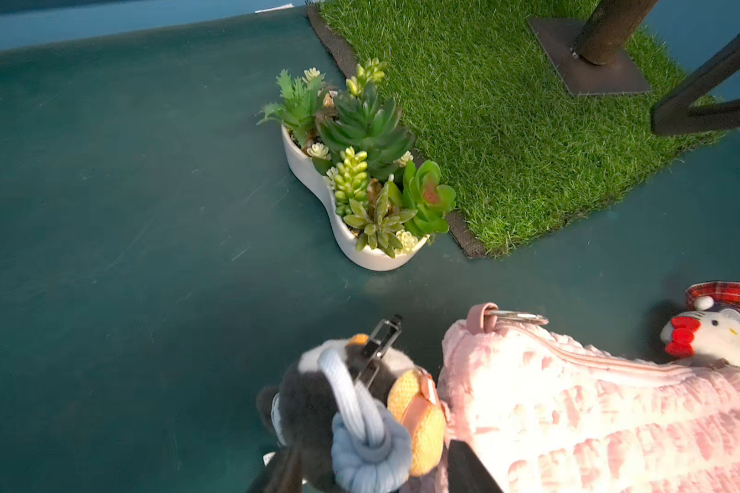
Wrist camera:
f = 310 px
How far is it from the fingertips to the fluffy pink quilted pouch at (607, 427)? (Unit: cm)
15.8 cm
